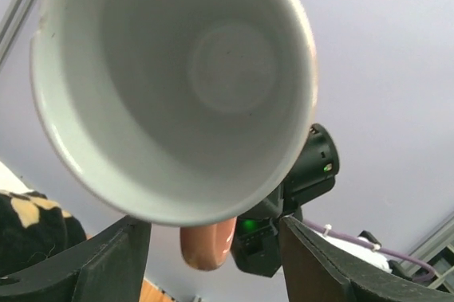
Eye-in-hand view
How far laterally do the gripper fingers have to travel to be aligned with the handle at pixel (x=207, y=249) in cm? Positive means right. If something is missing from the image, reply 'can't see it'.

-0.1

